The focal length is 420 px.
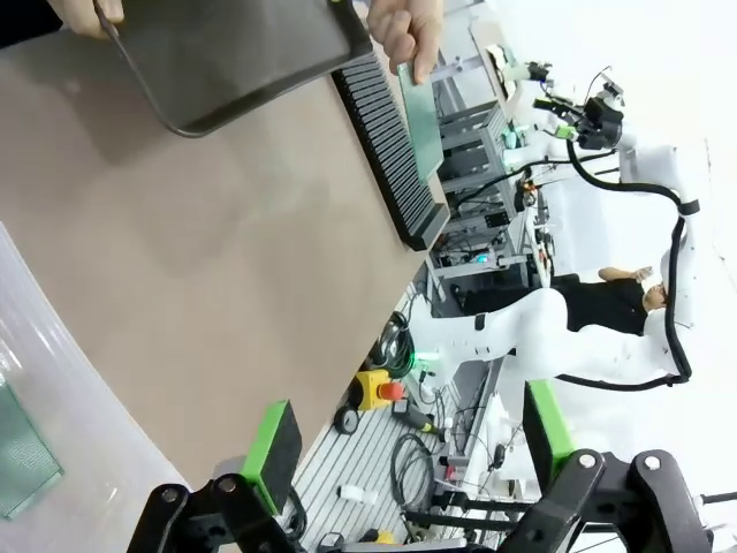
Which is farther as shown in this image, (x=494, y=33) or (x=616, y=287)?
(x=616, y=287)

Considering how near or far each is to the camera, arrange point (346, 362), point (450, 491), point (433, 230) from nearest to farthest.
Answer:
point (346, 362)
point (433, 230)
point (450, 491)

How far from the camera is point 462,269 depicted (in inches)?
119.00

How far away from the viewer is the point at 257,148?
1.748ft

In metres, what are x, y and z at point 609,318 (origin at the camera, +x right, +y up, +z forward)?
(1.727, -0.257, 2.659)

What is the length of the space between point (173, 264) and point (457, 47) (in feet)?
12.56

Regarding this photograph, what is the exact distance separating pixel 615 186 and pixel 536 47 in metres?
3.64

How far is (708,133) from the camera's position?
3.05 metres

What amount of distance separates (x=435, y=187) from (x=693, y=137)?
4022 millimetres

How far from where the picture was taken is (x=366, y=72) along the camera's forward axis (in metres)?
0.77

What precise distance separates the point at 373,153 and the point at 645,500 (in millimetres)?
751

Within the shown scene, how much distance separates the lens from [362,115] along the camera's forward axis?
2.395ft

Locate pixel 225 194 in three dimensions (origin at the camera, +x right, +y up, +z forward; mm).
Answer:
(-174, 107, 479)

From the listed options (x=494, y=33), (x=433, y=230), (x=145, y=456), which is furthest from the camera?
(x=494, y=33)

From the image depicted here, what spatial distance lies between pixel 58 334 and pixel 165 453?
16.1cm

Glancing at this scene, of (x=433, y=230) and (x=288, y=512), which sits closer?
(x=288, y=512)

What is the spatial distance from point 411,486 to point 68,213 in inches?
38.61

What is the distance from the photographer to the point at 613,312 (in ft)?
8.71

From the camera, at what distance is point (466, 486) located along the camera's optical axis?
1070mm

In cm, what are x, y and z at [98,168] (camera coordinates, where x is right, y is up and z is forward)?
(-26.6, 11.2, 34.0)

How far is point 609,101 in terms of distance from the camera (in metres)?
0.66

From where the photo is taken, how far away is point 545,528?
0.07 m

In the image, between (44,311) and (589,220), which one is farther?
(589,220)
